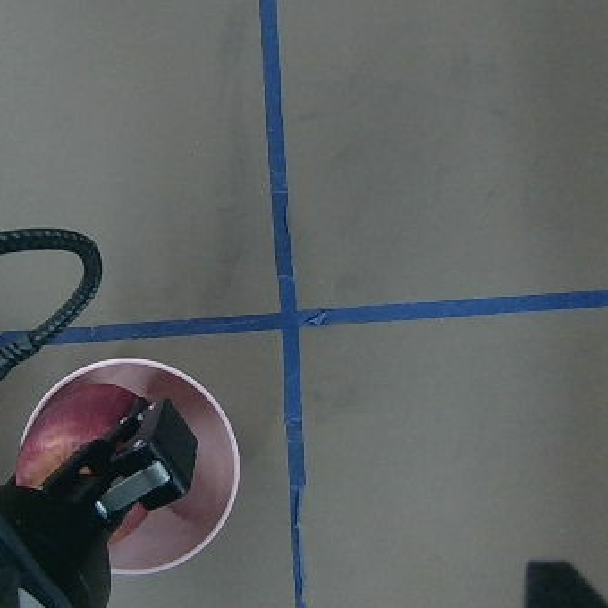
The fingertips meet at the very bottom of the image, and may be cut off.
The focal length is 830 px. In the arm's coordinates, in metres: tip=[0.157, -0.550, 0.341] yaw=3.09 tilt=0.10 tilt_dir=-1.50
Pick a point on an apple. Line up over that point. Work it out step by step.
Apple: at (84, 413)
Where the gripper would land: (238, 377)
Gap right in the picture ≈ -0.084 m
Gap up in the picture ≈ -0.012 m
Picture right, in the arm's axes = (cos(yaw), sin(yaw)) = (cos(3.09), sin(3.09)) = (-0.999, 0.052)
Picture up, in the arm's axes = (-sin(yaw), cos(yaw)) = (-0.052, -0.999)
Move = gap right × picture right + gap up × picture up = -0.084 × (-0.999, 0.052) + (-0.012) × (-0.052, -0.999) = (0.085, 0.008) m
New position = tip + move = (0.157, -0.550) + (0.085, 0.008) = (0.242, -0.542) m
Distance to move = √(0.085² + 0.008²) = 0.085 m
Already lined up (within 0.02 m)? 0.085 ≥ 0.02, so no
